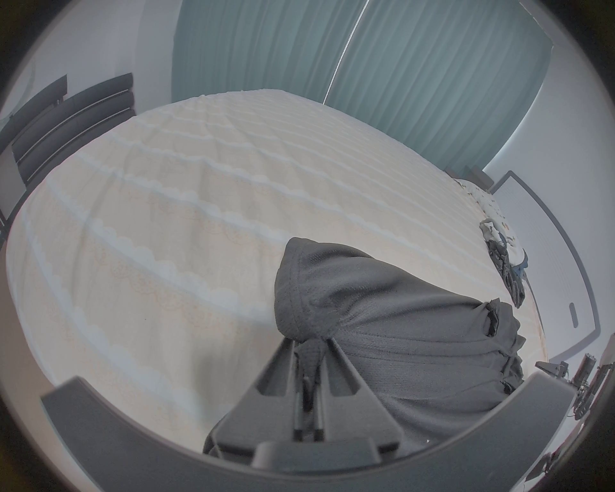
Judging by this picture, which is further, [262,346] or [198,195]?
[198,195]

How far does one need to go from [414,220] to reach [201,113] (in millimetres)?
555

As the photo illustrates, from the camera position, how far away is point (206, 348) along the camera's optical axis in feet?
0.296

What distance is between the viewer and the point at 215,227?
14.6 centimetres

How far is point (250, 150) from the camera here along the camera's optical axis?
243 mm

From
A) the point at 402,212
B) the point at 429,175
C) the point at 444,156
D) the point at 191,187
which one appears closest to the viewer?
the point at 191,187

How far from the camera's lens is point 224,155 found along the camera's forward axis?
21.7cm

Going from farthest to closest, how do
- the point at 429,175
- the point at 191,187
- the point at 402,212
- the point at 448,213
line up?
the point at 429,175, the point at 448,213, the point at 402,212, the point at 191,187

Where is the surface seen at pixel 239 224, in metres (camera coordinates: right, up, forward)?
(-0.067, 0.022, 0.158)

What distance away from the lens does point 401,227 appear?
253 millimetres

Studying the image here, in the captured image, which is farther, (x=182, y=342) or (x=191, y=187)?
(x=191, y=187)

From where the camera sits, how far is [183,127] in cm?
24.3

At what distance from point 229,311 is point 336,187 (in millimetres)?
225

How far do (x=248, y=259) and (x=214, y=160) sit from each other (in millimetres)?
167

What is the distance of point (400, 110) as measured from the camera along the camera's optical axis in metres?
1.022

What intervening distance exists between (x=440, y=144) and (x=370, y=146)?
1323 millimetres

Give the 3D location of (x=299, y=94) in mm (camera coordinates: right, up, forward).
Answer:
(-57, 1255, 1077)

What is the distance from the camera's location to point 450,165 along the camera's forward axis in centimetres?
124.9

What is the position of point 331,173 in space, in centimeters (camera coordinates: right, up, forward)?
(4.4, 12.8, 27.8)

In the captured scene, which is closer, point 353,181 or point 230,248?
point 230,248

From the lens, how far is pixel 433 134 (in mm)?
1080

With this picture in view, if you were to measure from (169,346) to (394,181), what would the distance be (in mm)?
483

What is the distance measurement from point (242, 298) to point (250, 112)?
506mm
